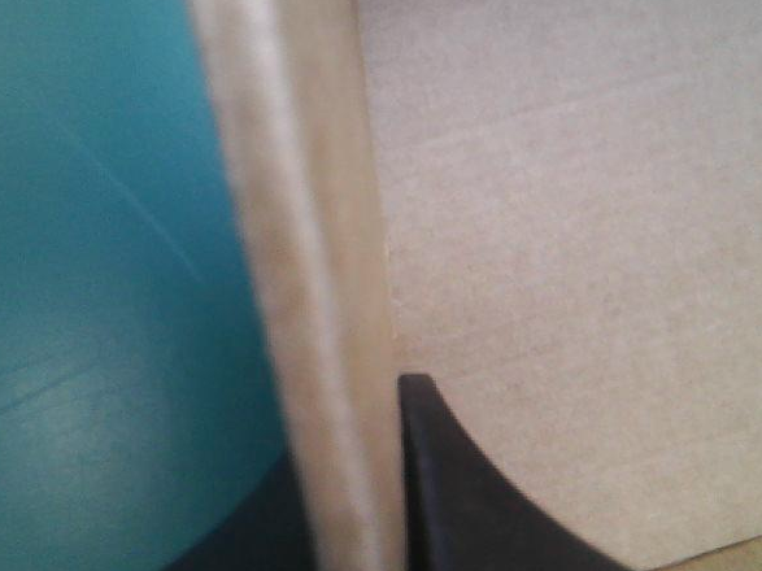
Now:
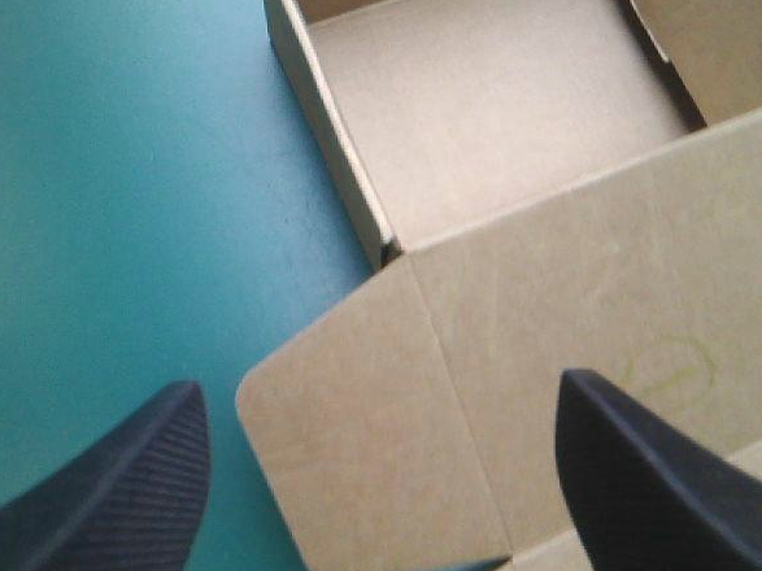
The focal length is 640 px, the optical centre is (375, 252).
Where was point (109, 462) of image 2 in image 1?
on the gripper
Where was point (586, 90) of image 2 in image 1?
out of view
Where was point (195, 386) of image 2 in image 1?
on the gripper
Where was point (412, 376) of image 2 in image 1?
out of view
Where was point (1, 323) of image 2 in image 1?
out of view
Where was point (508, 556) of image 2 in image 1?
out of view
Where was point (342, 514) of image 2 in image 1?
out of view
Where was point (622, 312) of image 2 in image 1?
out of view
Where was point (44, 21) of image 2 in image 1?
out of view
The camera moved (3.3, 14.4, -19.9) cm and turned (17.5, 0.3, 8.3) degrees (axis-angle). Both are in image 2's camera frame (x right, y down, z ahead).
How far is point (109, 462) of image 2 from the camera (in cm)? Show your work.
In image 1: it moves with the camera, so can't triangulate
Depth by eye ≈ 8.8 cm
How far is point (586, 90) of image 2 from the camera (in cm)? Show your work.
In image 1: out of view, so can't triangulate
Depth by eye ≈ 41.1 cm
